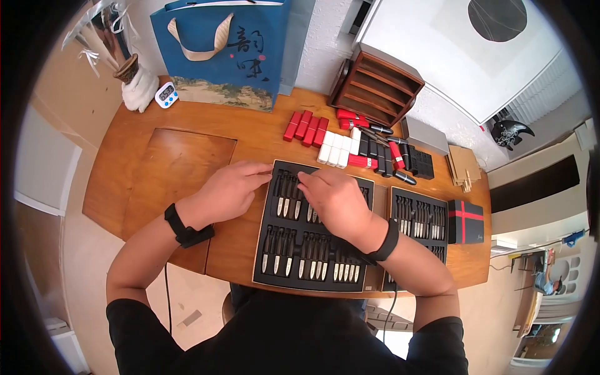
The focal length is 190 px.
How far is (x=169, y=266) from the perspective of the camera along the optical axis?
89.6cm

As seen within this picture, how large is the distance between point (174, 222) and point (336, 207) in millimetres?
242

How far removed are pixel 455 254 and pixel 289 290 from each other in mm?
517

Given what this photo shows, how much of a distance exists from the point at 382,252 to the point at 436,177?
1.260ft

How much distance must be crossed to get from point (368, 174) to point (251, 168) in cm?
26.7

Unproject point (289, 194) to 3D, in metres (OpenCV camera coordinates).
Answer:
(-0.039, 0.001, 0.376)

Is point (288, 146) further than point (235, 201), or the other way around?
point (288, 146)

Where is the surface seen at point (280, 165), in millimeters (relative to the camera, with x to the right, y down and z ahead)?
(-57, -56, 379)

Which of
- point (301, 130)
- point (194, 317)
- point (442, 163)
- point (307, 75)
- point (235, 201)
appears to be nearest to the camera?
point (235, 201)

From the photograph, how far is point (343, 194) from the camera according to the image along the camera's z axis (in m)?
0.251

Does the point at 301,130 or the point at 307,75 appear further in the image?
the point at 307,75

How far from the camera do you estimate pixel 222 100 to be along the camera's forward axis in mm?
391

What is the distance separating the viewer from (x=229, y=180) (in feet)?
0.919

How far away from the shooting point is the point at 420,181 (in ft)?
1.552

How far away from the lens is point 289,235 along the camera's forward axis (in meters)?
0.358

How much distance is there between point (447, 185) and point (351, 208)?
0.457 meters

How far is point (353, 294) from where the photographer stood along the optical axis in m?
0.352

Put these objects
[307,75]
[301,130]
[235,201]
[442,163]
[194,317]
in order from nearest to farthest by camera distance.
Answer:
[235,201] → [301,130] → [307,75] → [442,163] → [194,317]

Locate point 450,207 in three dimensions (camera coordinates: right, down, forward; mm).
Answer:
(409, 41, 445)

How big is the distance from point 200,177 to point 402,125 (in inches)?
22.04

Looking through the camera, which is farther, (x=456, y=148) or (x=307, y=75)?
(x=456, y=148)

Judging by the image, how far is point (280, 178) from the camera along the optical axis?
0.381 metres

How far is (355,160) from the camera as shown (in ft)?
1.379
